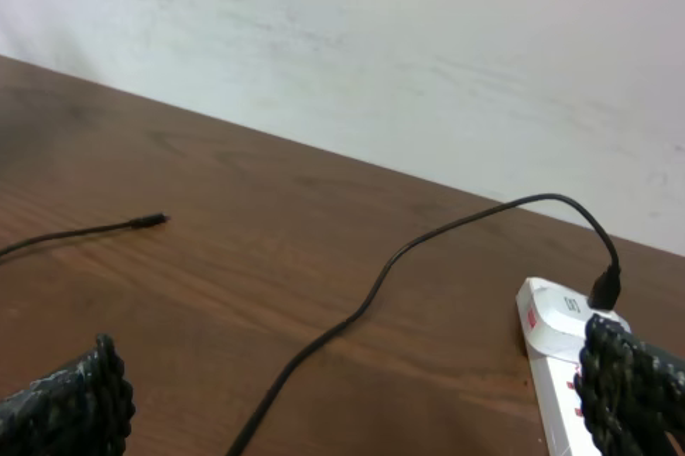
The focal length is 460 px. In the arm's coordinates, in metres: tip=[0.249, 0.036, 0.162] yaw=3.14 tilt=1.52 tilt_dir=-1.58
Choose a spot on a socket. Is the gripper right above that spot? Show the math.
Socket: at (555, 345)
Where the gripper would land: below the picture
Offset right in the picture ≈ 0.182 m
Offset up in the picture ≈ 0.177 m
Picture right, in the arm's axes = (cos(yaw), sin(yaw)) = (cos(3.14), sin(3.14)) = (-1.000, 0.002)
Picture up, in the arm's axes = (-sin(yaw), cos(yaw)) = (-0.002, -1.000)
Move = offset right · picture right + offset up · picture up = 0.182 · (-1.000, 0.002) + 0.177 · (-0.002, -1.000) = (-0.182, -0.177) m
New position = tip + move = (0.249, 0.036) + (-0.182, -0.177) = (0.067, -0.141) m
Distance to move = √((-0.182)² + (-0.177)²) = 0.254 m
Lined up (within 0.02 m)? 0.254 ≥ 0.02, so no
